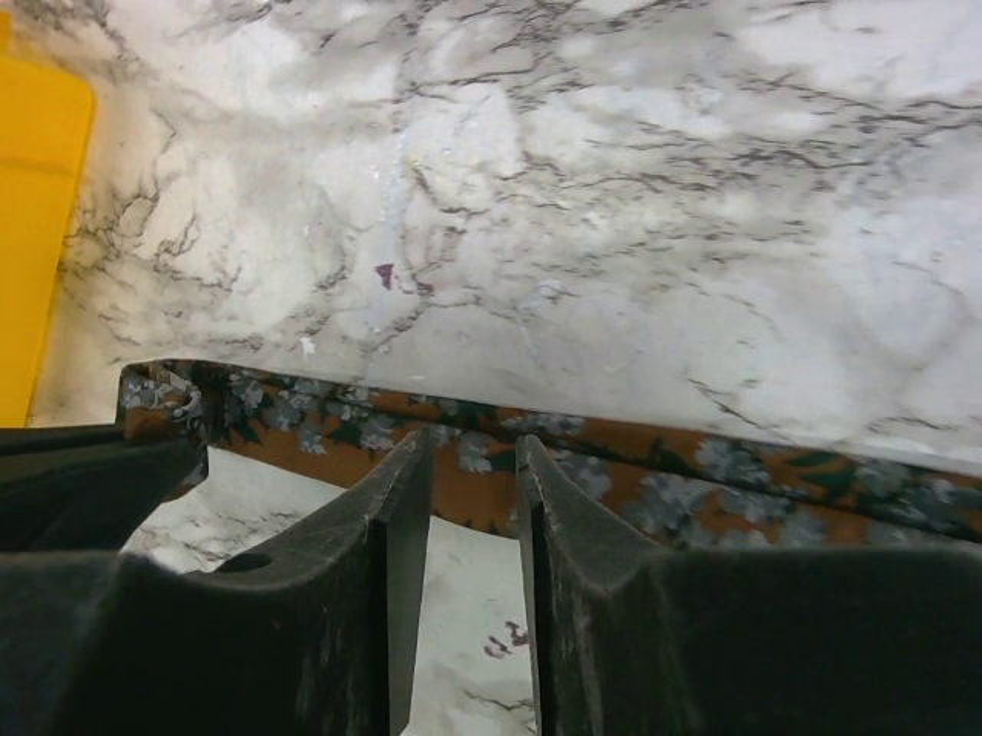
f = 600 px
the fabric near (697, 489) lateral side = Right.
